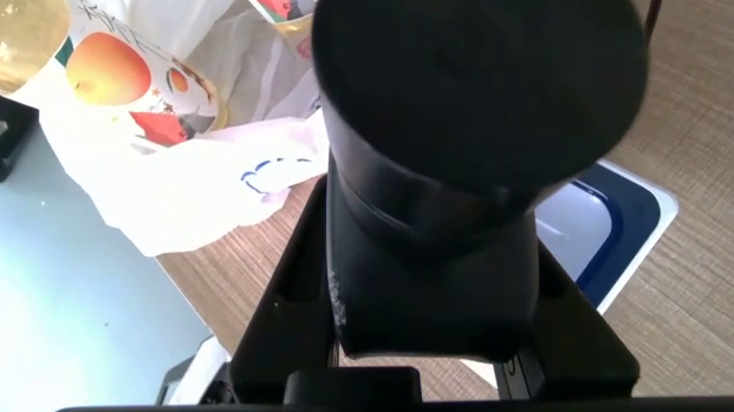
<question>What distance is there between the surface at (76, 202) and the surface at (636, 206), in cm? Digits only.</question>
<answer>156.0</answer>
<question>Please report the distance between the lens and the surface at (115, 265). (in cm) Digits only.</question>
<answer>117.4</answer>
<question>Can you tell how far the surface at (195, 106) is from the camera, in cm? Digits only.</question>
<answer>27.2</answer>
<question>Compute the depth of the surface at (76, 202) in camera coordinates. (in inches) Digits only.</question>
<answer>50.5</answer>
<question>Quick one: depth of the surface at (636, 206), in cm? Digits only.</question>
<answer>18.9</answer>
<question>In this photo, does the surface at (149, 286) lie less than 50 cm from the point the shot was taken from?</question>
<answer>no</answer>
